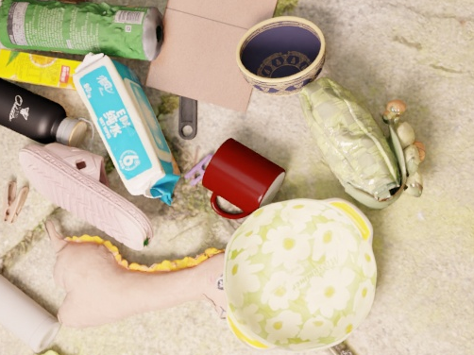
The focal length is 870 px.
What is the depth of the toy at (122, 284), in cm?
114.9
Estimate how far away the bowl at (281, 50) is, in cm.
110.7
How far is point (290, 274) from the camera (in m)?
1.06
